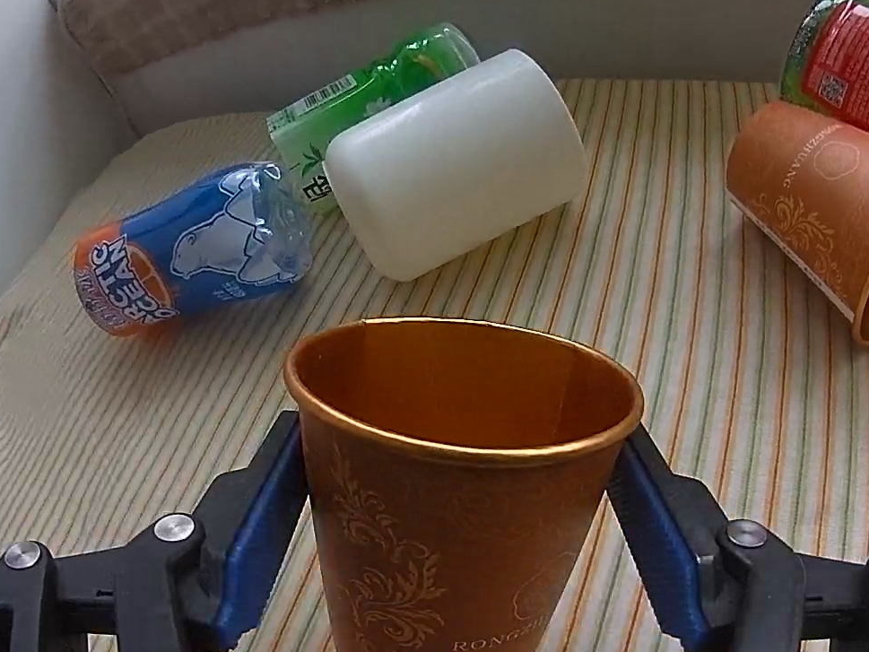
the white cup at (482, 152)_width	6.7 cm
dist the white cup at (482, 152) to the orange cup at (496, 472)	15.1 cm
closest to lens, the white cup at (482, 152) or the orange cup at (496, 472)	the orange cup
